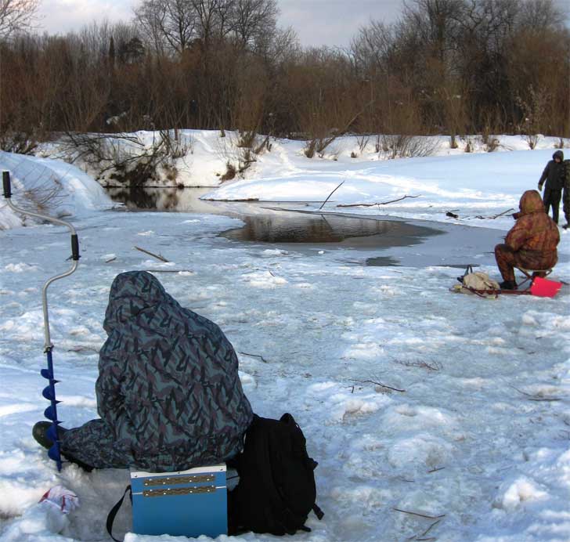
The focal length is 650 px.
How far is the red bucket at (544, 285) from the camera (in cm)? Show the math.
Edges: (530, 284), (560, 290)
True size: about 33.2 cm
Size in pixels = sqrt((560 - 530)^2 + (290 - 284)^2) = 31 px
Depth = focal length * true size / size in pixels = 650 * 33.2 / 31 = 696.1 cm
